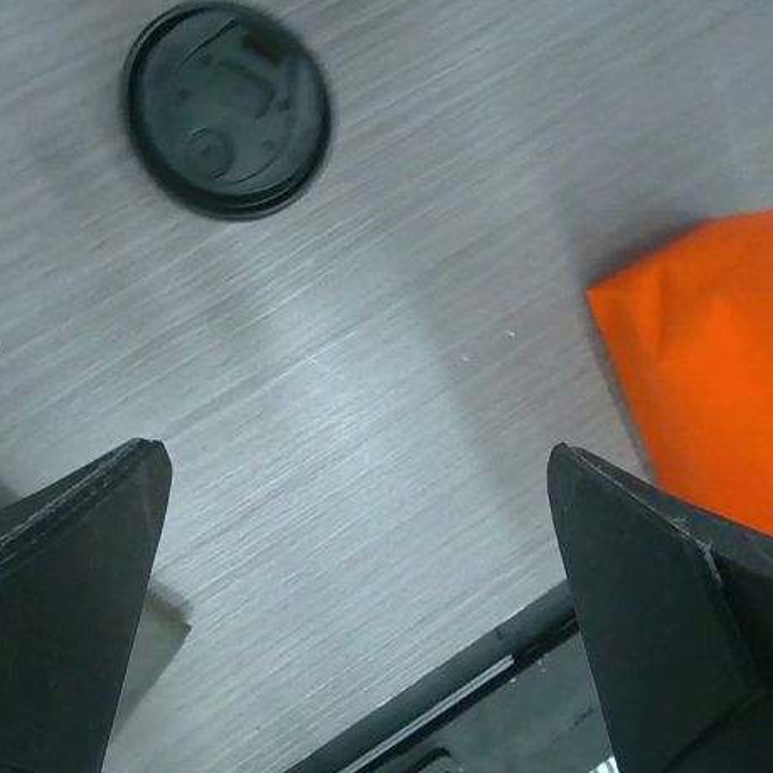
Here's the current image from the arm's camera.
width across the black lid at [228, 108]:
87 mm
